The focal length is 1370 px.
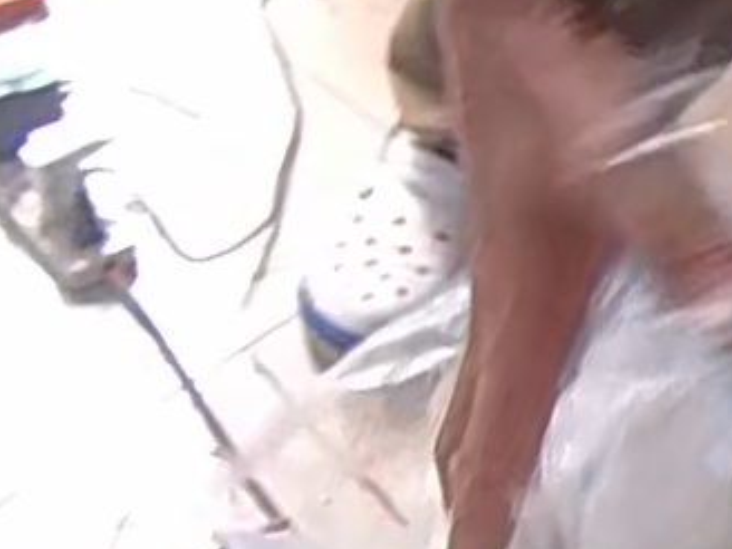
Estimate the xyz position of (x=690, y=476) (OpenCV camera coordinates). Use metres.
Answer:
(0.079, 0.050, 0.341)

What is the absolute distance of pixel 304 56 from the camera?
113.9cm

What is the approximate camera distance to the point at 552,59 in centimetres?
38.7

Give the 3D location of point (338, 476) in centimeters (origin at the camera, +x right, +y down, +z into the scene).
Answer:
(-1.7, 12.5, 84.8)

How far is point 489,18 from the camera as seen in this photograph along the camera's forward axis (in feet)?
1.30

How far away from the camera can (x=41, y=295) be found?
985mm

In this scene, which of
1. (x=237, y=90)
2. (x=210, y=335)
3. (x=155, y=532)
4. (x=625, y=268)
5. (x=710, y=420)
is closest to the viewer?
(x=710, y=420)

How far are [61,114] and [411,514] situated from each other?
0.44 meters

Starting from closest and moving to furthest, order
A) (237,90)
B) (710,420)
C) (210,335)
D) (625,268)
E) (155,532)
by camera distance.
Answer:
(710,420), (625,268), (155,532), (210,335), (237,90)

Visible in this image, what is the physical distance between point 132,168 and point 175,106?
5.86 inches

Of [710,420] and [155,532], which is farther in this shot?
[155,532]

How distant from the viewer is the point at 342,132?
1113 mm

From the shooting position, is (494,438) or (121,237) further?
(121,237)

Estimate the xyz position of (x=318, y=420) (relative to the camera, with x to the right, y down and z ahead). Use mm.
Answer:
(-31, 93, 867)

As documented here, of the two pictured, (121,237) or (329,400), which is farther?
(121,237)

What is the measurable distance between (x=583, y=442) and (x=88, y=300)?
0.65m

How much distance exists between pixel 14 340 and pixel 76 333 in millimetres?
44

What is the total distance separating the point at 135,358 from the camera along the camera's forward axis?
37.82 inches

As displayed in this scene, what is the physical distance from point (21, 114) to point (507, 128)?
686 mm

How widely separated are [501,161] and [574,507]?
101mm

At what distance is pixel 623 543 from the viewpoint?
14.05 inches

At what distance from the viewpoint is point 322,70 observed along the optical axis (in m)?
1.14

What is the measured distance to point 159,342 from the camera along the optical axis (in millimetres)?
933
